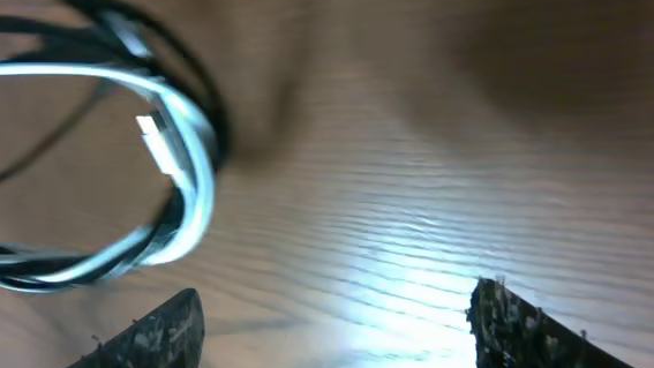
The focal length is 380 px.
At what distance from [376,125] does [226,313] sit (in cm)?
15.2

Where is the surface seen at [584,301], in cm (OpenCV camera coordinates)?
(10.5, 4.8, 15.0)

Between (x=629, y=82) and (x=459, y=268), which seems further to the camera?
(x=459, y=268)

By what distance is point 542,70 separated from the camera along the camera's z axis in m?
0.146

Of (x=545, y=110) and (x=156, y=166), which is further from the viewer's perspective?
(x=156, y=166)

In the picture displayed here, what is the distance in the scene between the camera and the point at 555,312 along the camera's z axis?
15.5cm

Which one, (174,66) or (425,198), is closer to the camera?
(425,198)

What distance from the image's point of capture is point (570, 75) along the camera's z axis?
14.3cm

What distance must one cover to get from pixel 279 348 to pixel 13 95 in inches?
11.72

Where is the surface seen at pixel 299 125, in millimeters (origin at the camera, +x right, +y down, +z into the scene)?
(-14, -31, 196)

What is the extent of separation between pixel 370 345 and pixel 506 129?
125mm

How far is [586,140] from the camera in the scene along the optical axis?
0.468ft

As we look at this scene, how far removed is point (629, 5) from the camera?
132 millimetres

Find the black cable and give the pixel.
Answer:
(159, 36)

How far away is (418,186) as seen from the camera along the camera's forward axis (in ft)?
0.568

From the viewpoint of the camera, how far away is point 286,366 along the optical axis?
221 millimetres

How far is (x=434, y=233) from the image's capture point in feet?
0.567

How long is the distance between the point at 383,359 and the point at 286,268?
0.070 m
